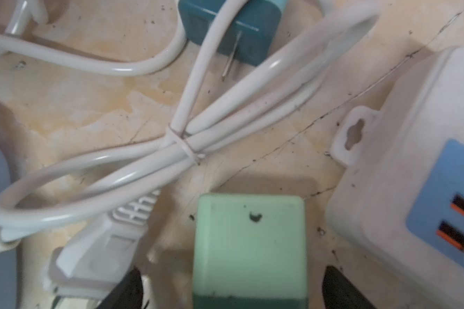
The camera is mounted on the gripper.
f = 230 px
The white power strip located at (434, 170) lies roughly 8.4 cm from the fingertips.
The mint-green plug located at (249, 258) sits 2.1 cm from the gripper's fingertips.
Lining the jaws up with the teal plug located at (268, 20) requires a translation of 1.6 cm right and 8.9 cm up.
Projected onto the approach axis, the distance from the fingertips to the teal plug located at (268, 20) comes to 4.0 cm.
